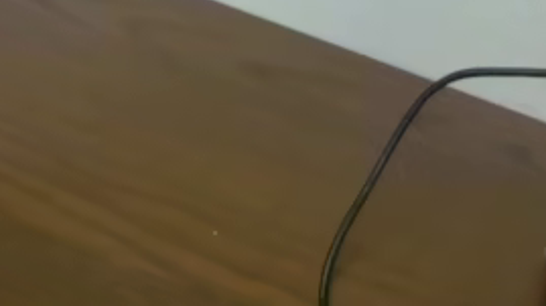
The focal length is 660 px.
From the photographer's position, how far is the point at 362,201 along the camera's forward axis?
0.41 metres

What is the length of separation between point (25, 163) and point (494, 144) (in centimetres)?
34.1

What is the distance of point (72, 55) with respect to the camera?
0.48 meters

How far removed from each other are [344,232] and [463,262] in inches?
2.94

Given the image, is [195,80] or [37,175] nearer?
[37,175]

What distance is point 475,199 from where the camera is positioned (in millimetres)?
441

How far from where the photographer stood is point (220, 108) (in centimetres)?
46.4

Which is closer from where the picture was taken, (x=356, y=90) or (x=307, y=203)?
(x=307, y=203)

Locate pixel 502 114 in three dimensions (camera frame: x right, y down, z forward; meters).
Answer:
(0.205, -0.034, 0.566)

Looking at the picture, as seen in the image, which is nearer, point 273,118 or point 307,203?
point 307,203

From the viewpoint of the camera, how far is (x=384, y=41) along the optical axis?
1.993 ft

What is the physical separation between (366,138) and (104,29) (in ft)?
0.71

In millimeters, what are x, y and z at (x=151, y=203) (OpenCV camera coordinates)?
(-64, 28, 367)

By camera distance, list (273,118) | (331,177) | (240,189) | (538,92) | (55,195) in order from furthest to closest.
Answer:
(538,92)
(273,118)
(331,177)
(240,189)
(55,195)

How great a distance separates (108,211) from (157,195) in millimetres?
30

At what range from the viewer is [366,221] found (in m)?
0.39

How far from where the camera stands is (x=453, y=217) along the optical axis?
416 millimetres

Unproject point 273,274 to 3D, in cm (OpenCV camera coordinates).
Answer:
(0.1, 6.3, 34.1)

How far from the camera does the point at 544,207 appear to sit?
451 millimetres

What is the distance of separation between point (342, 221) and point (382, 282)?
0.166ft

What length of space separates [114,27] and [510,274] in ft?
1.14

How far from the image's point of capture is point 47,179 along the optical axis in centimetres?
36.6

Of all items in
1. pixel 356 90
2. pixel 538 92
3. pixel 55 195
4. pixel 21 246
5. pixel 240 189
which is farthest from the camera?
pixel 538 92
